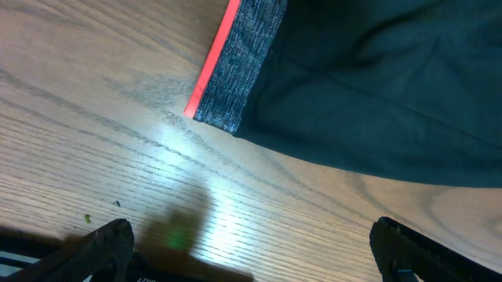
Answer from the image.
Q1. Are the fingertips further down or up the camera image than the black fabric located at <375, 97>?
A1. Down.

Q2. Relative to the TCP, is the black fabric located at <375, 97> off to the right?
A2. Yes.

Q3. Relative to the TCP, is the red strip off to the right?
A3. No.

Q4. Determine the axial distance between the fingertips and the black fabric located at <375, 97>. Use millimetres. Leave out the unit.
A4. 163

